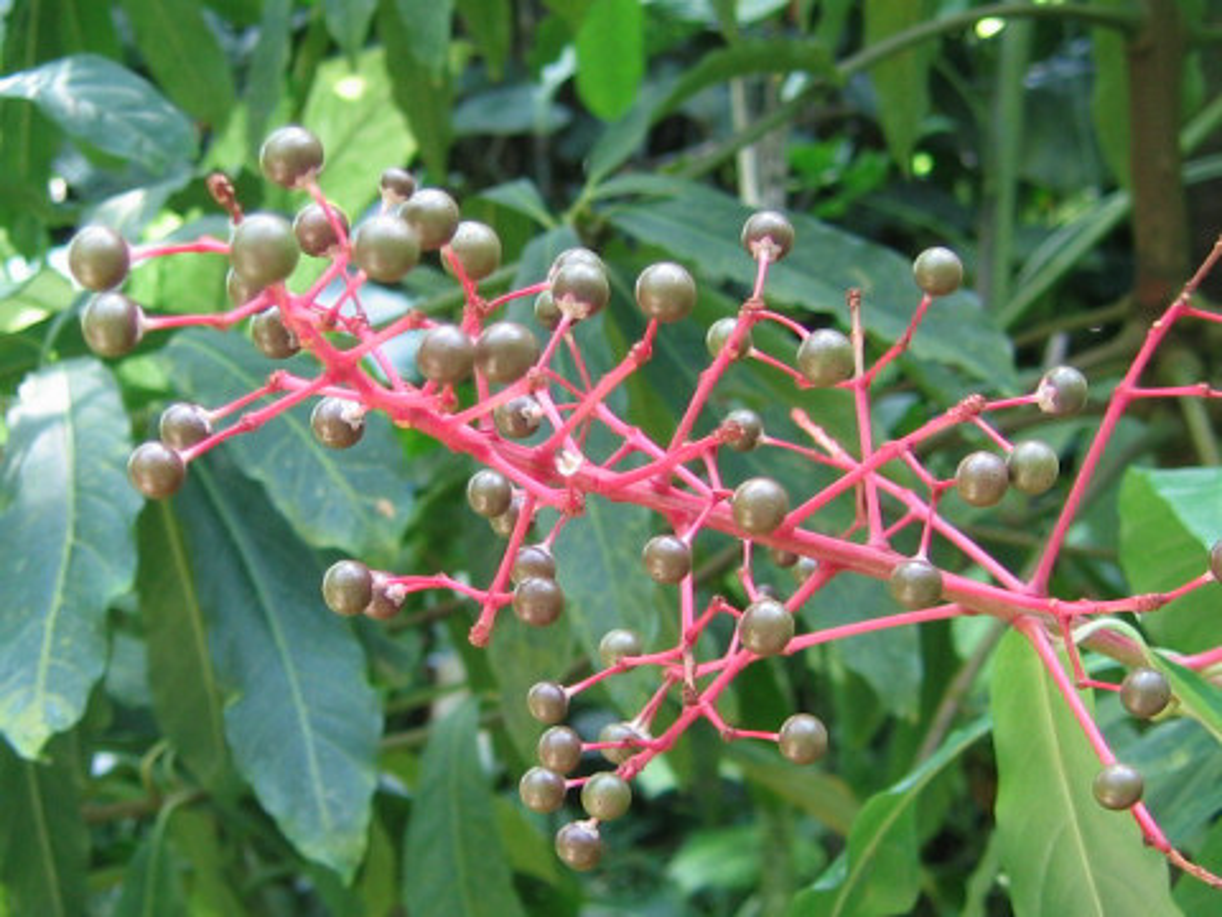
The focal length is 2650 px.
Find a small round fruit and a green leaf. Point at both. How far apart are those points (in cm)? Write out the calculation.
Small round fruit: pixel (263, 250), depth: about 28.5 cm
Green leaf: pixel (281, 668), depth: about 45.8 cm
Offset in the image plane: about 6.2 cm
Depth offset = 45.8 - 28.5 = 17.3 cm
Distance = sqrt(offset in the image plane^2 + depth offset^2) = sqrt(6.2^2 + 17.3^2) = 18.4 cm
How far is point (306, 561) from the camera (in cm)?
47.4
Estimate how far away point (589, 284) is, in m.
0.31
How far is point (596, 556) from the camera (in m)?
0.44
